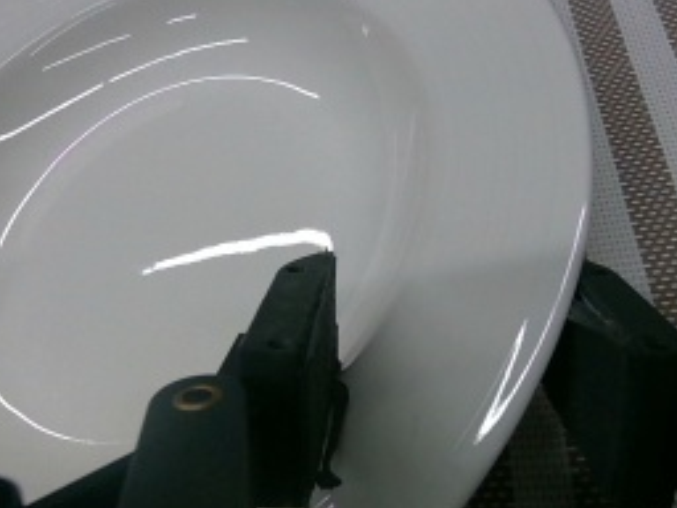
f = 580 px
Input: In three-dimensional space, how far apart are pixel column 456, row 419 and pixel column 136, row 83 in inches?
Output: 6.2
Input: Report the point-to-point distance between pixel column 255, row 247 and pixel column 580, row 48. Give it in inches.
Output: 4.3
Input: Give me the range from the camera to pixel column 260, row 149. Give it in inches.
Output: 6.4
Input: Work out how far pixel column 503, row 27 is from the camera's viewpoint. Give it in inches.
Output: 4.0
